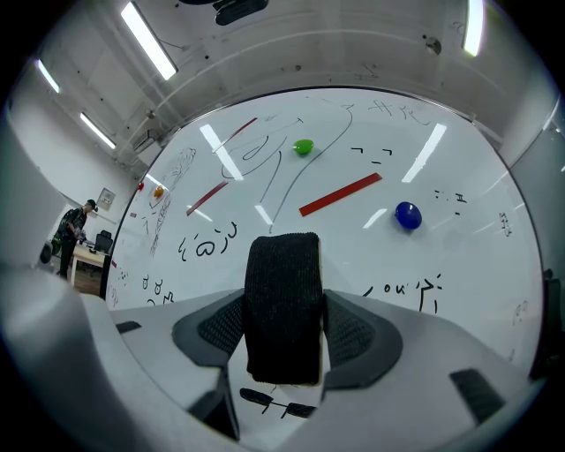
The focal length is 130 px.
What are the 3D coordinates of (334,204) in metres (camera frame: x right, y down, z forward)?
(0.051, -0.021, 0.131)

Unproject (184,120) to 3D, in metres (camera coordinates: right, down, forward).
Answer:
(-1.759, -1.853, 1.667)

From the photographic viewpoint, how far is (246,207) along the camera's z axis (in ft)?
0.504

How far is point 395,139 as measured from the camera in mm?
150

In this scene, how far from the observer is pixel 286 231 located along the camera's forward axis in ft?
0.429

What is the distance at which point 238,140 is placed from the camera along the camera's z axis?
224 millimetres

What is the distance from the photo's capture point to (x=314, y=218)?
0.130 meters

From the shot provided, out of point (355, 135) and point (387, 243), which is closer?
point (387, 243)

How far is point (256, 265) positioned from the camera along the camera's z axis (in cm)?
10.4

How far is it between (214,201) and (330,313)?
184 millimetres

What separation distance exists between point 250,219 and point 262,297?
8.3cm

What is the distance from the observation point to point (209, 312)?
6.3cm

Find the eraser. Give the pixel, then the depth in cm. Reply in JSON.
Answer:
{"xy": [282, 300], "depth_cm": 9.0}

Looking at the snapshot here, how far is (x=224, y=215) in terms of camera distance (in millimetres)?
157

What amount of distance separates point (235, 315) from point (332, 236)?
10.5cm

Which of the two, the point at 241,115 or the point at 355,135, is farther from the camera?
the point at 241,115

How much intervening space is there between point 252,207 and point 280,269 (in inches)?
3.29

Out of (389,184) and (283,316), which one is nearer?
(283,316)
